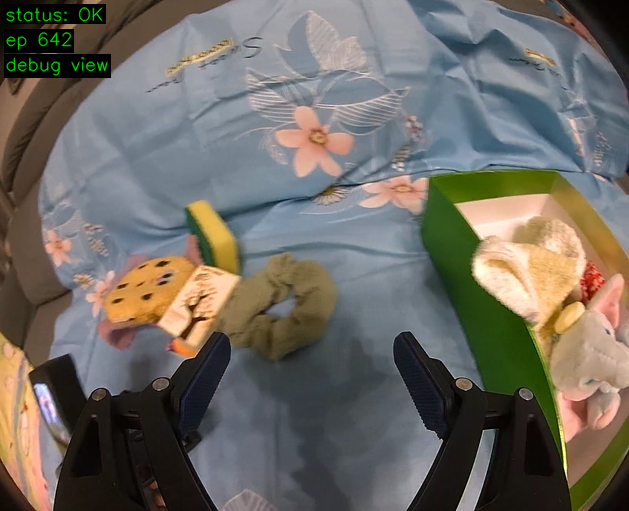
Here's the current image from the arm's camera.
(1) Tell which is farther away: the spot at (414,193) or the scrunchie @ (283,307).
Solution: The spot at (414,193)
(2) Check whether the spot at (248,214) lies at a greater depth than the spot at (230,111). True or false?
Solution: True
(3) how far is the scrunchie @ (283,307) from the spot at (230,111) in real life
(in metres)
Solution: ~0.240 meters
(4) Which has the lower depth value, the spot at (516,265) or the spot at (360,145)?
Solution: The spot at (516,265)
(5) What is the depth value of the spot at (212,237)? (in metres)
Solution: ~0.223 meters
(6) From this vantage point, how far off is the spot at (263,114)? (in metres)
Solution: ~0.242 meters
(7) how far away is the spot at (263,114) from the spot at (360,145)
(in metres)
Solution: ~0.123 meters
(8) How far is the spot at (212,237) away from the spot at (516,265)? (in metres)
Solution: ~0.243 meters
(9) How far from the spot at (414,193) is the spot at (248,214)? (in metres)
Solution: ~0.226 meters
